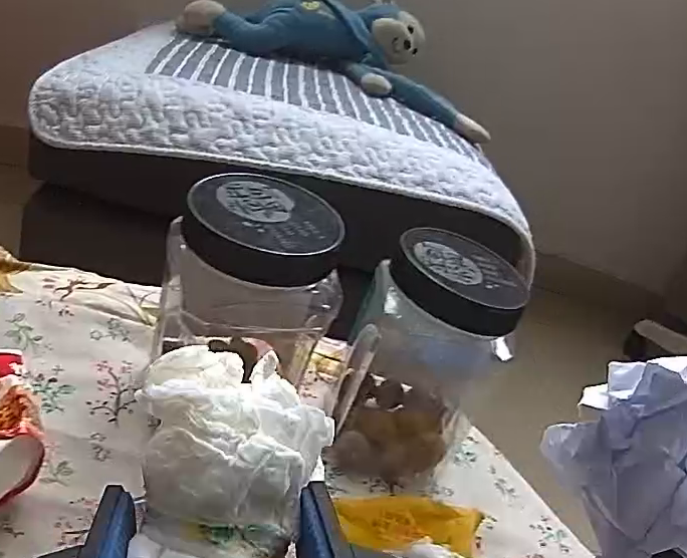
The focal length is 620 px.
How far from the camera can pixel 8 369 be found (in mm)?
322

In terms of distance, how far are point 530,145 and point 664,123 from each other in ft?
1.146

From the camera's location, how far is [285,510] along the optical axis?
112mm

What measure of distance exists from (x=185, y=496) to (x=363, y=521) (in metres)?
0.283

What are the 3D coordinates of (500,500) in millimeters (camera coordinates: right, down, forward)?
(128, 166, 450)

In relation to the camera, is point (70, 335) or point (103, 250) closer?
point (70, 335)

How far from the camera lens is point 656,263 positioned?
145.5cm

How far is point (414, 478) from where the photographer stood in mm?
434

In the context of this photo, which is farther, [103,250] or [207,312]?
[103,250]

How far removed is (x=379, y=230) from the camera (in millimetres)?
656

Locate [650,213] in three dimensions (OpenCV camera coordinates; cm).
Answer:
(75.6, -17.6, 138.0)

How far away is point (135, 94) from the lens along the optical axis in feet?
2.007

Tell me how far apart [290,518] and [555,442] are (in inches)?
3.82

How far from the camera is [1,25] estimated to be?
102.3 centimetres

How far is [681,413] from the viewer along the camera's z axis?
0.504ft

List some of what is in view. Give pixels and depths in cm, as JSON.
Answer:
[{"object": "yellow packet", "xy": [405, 523], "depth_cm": 37.4}, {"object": "white crumpled plastic wad", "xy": [219, 493], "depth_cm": 10.8}]

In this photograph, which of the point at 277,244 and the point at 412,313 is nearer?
the point at 277,244

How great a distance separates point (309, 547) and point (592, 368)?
48.90 inches
